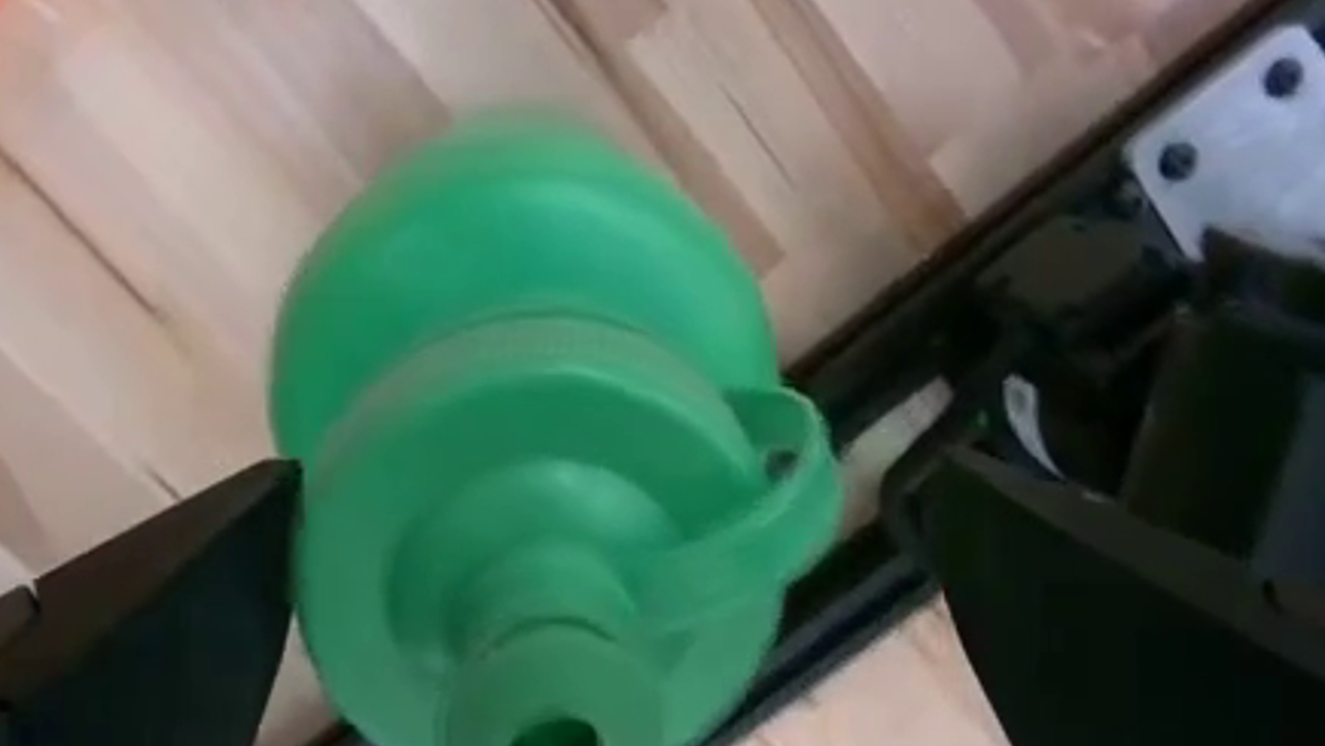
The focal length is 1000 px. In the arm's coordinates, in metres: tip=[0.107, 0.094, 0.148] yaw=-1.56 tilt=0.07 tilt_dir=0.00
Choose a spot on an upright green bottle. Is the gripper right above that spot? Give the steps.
Upright green bottle: pixel (525, 516)
Going straight down, the gripper lands at: (643, 515)
Gap right in the picture ≈ -0.013 m
Gap up in the picture ≈ 0.006 m
Picture right, in the arm's axes = (cos(yaw), sin(yaw)) = (cos(-1.56), sin(-1.56)) = (0.011, -1.000)
Picture up, in the arm's axes = (-sin(yaw), cos(yaw)) = (1.000, 0.011)
Move = gap right · picture right + gap up · picture up = -0.013 · (0.011, -1.000) + 0.006 · (1.000, 0.011) = (0.006, 0.013) m
Goal = tip + move = (0.107, 0.094) + (0.006, 0.013) = (0.113, 0.107) m
Length of the move = √(0.006² + 0.013²) = 0.014 m
Lined up (within 0.02 m)? 0.014 < 0.02, so yes
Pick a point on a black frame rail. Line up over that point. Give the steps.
Black frame rail: pixel (1009, 257)
Going straight down, the gripper lands at: (643, 515)
Gap right in the picture ≈ 0.095 m
Gap up in the picture ≈ 0.004 m
Picture right, in the arm's axes = (cos(yaw), sin(yaw)) = (cos(-1.56), sin(-1.56)) = (0.011, -1.000)
Picture up, in the arm's axes = (-sin(yaw), cos(yaw)) = (1.000, 0.011)
Move = gap right · picture right + gap up · picture up = 0.095 · (0.011, -1.000) + 0.004 · (1.000, 0.011) = (0.005, -0.095) m
Goal = tip + move = (0.107, 0.094) + (0.005, -0.095) = (0.112, -0.001) m
Length of the move = √(0.005² + (-0.095)²) = 0.095 m
Lined up before moving (within 0.02 m)? 0.095 ≥ 0.02, so no
